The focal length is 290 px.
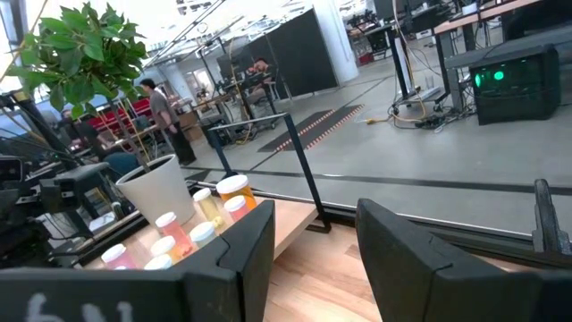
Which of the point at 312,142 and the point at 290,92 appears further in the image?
the point at 290,92

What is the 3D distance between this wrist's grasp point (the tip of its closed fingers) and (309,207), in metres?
0.30

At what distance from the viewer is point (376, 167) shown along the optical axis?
2254 mm

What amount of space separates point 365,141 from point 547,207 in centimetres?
259.1

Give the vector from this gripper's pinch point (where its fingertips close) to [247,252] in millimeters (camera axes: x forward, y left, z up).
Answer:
(-43, 21, -2)

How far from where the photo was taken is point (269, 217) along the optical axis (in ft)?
0.29

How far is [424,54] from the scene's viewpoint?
3.45m

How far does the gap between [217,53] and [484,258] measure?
4786 millimetres

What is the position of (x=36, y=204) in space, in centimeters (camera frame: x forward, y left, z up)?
(49.3, 44.0, -7.5)

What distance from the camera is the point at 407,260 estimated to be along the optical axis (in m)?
0.07

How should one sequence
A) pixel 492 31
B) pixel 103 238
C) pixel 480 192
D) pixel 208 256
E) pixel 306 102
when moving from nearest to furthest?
pixel 208 256, pixel 103 238, pixel 480 192, pixel 492 31, pixel 306 102

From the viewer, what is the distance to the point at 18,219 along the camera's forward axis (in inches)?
18.60

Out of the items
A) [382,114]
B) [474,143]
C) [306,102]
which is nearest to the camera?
[474,143]

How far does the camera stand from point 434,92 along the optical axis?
297.3 centimetres

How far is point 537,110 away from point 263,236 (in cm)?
268.0

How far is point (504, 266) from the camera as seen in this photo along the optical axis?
0.27 m

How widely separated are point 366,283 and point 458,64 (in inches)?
93.05

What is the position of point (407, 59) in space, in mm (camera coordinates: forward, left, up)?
(2867, -1163, 1008)

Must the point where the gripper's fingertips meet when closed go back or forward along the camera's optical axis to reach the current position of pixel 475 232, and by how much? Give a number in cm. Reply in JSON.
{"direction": "forward", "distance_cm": 18.8}

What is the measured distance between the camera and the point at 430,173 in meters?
1.94

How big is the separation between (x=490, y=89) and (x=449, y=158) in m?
0.70

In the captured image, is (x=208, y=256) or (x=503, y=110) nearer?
(x=208, y=256)

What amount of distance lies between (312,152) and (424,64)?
1.75m

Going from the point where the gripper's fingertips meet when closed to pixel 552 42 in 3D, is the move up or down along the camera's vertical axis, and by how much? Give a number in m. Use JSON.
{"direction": "up", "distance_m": 0.710}

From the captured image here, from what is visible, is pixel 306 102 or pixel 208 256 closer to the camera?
pixel 208 256

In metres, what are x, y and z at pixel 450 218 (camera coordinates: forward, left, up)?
(1.505, -0.835, -0.302)

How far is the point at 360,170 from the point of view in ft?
7.53
